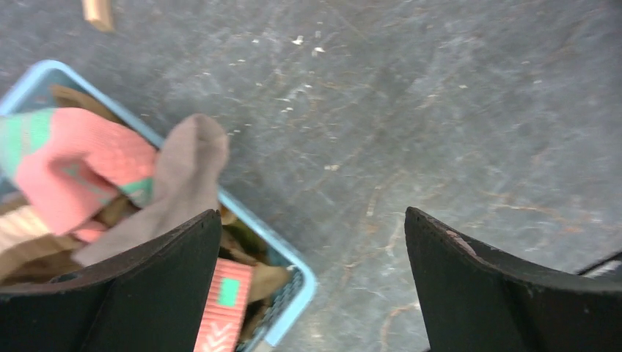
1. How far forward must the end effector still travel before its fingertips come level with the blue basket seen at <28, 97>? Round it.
0.14 meters in the pointing direction.
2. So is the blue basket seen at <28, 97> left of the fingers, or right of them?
Looks like left.
